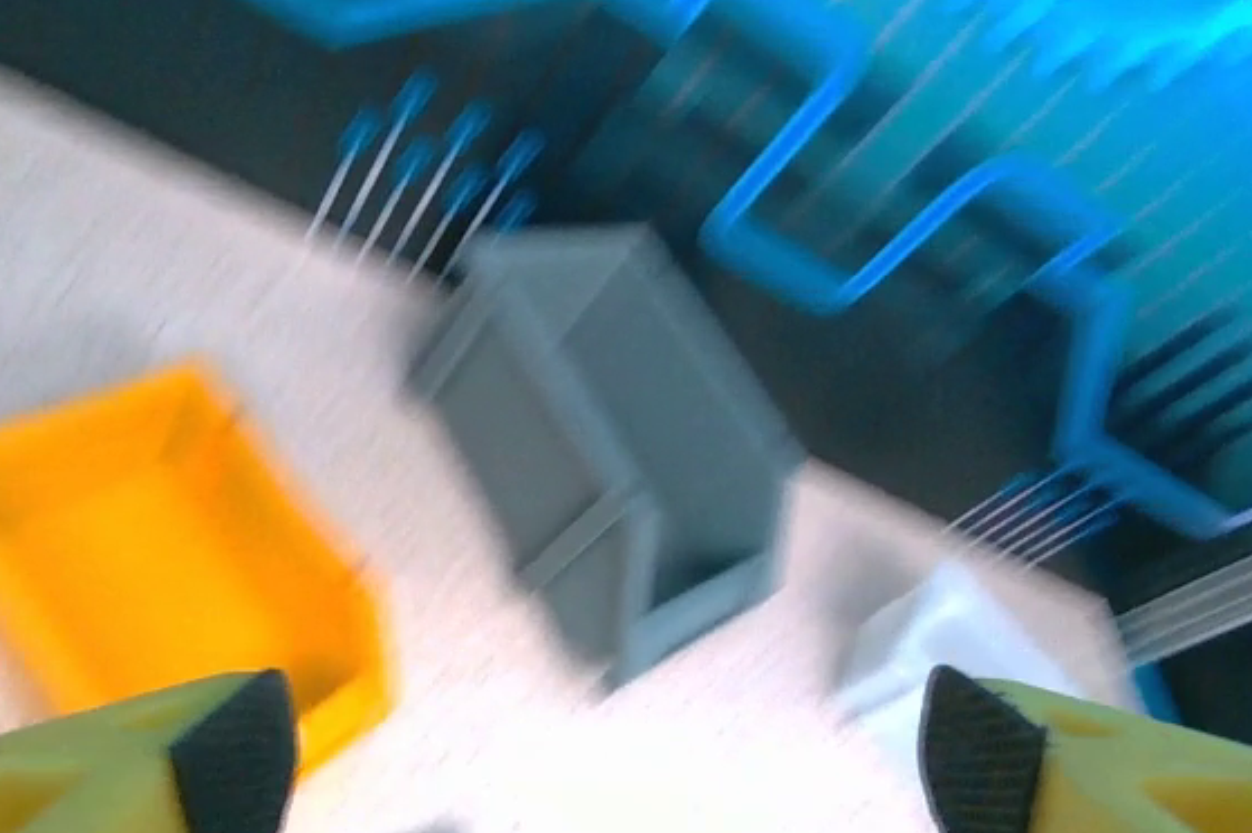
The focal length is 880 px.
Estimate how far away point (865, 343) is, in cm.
65.6
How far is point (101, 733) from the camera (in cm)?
7.4
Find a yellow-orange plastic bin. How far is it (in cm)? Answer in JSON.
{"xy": [122, 525], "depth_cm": 40.6}
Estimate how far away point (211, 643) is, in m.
0.396
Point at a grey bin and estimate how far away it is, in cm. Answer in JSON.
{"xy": [610, 511], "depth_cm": 44.7}
